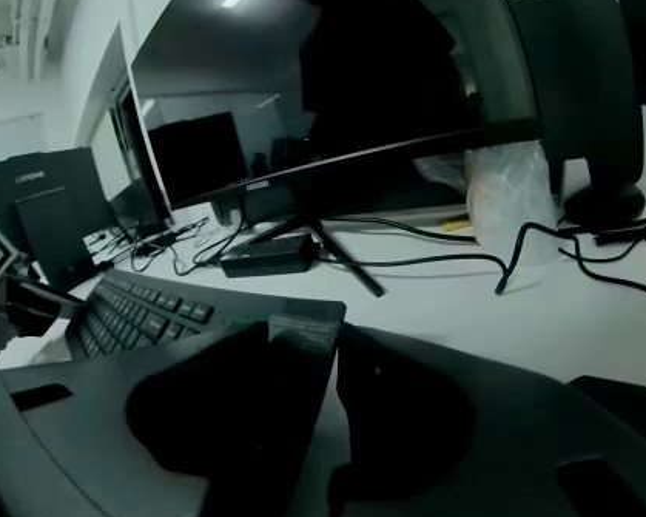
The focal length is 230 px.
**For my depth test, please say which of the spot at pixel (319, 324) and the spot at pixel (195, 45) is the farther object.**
the spot at pixel (195, 45)

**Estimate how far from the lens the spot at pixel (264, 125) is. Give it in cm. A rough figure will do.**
around 24 centimeters

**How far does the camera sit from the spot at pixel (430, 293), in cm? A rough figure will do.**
around 19 centimeters

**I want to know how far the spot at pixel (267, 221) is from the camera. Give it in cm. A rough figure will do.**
around 46 centimeters

